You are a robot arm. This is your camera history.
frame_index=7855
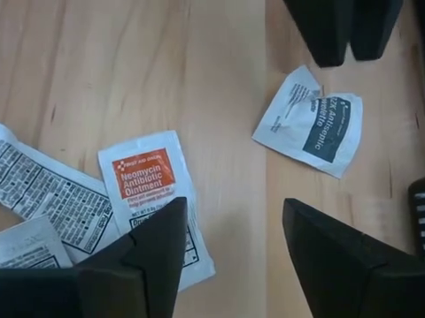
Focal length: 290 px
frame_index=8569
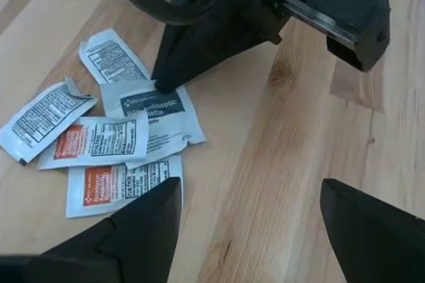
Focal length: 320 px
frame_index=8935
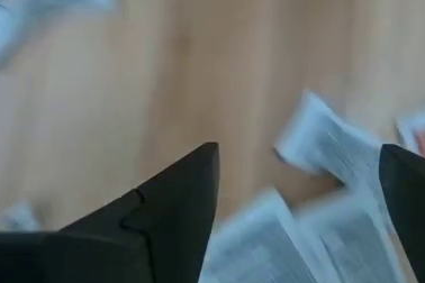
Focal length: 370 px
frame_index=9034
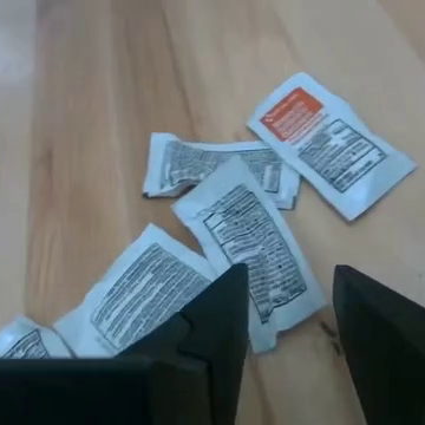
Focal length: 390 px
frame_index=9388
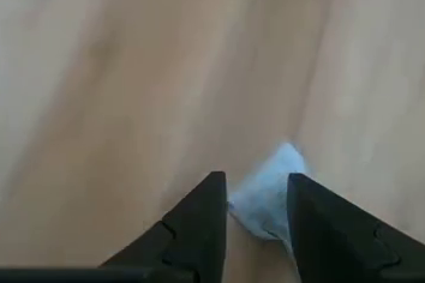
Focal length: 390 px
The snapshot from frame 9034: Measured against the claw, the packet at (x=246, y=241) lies left.
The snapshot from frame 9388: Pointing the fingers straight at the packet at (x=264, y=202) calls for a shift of 0 cm right and 1 cm down.
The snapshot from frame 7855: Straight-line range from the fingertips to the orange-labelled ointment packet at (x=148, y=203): 3 cm.
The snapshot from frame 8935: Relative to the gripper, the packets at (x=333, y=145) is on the right.
